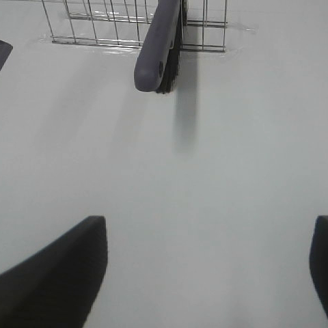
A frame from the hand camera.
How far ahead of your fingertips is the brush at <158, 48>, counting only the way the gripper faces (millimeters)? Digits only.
292
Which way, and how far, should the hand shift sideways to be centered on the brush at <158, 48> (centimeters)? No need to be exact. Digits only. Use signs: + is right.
-5
